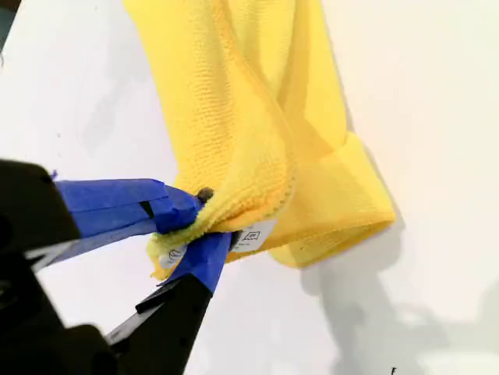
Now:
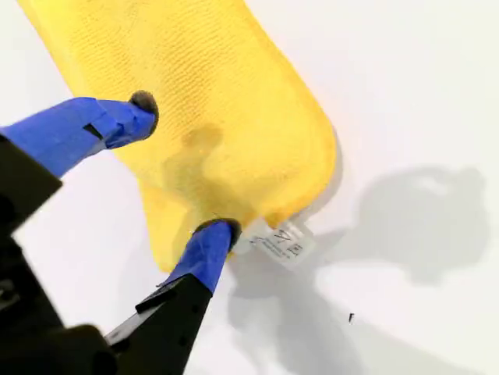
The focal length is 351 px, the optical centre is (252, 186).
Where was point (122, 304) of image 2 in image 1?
[201, 343]
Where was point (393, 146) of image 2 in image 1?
[448, 251]
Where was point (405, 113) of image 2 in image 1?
[461, 224]
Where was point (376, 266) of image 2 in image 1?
[425, 360]
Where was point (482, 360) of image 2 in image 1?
out of view
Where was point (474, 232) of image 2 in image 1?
out of view
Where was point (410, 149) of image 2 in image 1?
[464, 257]
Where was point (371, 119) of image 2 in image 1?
[430, 225]
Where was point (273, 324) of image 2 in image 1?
out of view
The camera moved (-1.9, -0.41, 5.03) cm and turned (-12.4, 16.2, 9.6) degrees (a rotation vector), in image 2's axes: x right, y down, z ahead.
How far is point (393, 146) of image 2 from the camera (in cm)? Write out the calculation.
Match in image 1: (448, 251)
Lens distortion: small
Without the rotation = (448, 251) rotated by (12.4, -16.2, -9.6) degrees = (333, 149)
Disparity in x = 333 - 393 = -60 px
Pixels from centre = 333 - 252 = 81 px
Depth = (focal length * move right - pixels from centre * move ahead) / disparity = (351 * (-1.9) - 81 * 5.03) / (-60) = (-666.9 - 407.43) / (-60) = -1074.33 / (-60) = 17.9 cm
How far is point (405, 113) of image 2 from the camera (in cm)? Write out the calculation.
Match in image 1: (461, 224)
Lens distortion: small
Without the rotation = (461, 224) rotated by (12.4, -16.2, -9.6) degrees = (342, 124)
Disparity in x = 342 - 405 = -63 px
Pixels from centre = 342 - 252 = 90 px
Depth = (focal length * move right - pixels from centre * move ahead) / disparity = (351 * (-1.9) - 90 * 5.03) / (-63) = (-666.9 - 452.7) / (-63) = -1119.6 / (-63) = 17.8 cm
